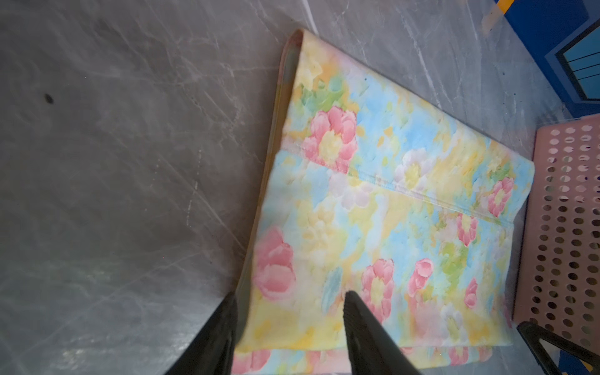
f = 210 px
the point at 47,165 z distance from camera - 9.2 cm
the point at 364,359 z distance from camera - 7.5 cm
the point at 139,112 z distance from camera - 10.7 cm
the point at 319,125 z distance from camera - 13.6 cm
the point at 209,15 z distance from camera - 12.1 cm
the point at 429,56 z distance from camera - 21.9 cm
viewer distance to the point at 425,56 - 21.5 cm
